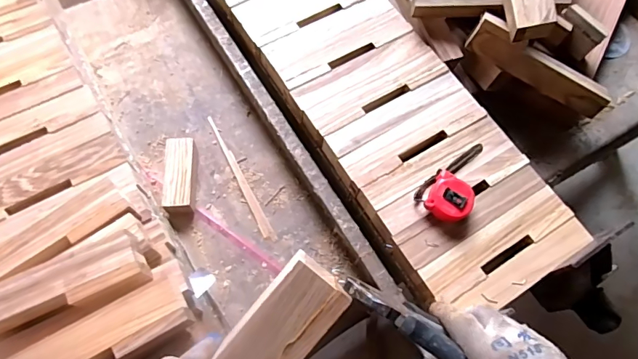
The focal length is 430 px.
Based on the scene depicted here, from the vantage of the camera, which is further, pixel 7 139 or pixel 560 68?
pixel 560 68

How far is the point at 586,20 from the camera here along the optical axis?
752 mm

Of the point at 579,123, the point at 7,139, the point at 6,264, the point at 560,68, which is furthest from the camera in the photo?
the point at 579,123

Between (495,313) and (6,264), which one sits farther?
(6,264)

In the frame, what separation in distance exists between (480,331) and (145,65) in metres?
0.726

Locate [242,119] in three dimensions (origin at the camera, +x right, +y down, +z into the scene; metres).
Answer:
(-0.138, -0.108, 0.774)

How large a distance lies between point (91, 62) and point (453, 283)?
2.385 ft

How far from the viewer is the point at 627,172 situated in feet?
5.171

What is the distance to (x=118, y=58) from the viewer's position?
2.644 ft

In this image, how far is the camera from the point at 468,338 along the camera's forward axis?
0.353 metres

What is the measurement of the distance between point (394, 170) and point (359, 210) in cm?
8.5

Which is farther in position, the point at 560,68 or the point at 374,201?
the point at 560,68

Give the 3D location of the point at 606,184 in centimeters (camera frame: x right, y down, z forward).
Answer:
(110.6, 2.1, 165.7)

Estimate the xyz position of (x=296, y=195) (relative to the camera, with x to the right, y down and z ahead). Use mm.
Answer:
(-38, 27, 723)

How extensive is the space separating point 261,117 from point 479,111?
1.190 ft

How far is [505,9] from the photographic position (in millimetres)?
696

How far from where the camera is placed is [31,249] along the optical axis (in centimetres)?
53.8

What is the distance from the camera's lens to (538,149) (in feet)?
2.706

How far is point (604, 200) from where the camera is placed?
65.63 inches

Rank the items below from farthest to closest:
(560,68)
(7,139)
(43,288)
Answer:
1. (560,68)
2. (7,139)
3. (43,288)

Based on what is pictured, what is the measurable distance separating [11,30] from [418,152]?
697 millimetres

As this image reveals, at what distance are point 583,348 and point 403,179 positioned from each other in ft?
3.810

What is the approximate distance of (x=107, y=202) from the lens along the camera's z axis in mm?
558
